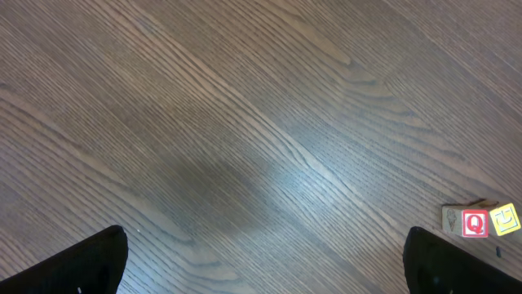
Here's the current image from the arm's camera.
**Question:** What is the lateral distance, with direction, from the gripper tips to the yellow block?
**Answer:** Right 272 mm.

